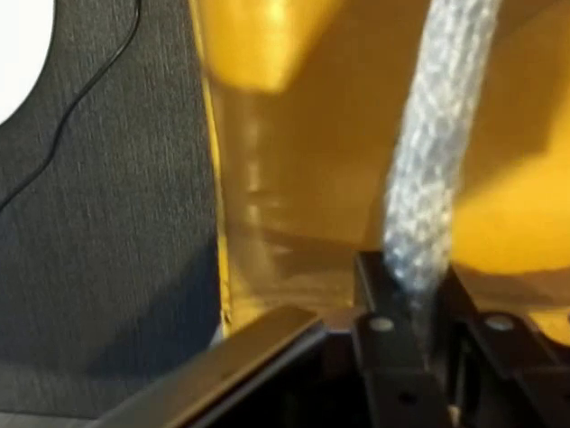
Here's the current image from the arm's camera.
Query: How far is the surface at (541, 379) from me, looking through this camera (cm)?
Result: 10cm
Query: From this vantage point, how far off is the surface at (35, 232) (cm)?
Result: 124cm
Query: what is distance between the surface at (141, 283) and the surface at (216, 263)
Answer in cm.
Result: 16cm
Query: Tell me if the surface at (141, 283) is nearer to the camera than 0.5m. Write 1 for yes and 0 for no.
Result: 0
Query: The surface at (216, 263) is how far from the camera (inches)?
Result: 47in
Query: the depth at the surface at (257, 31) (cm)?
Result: 27cm
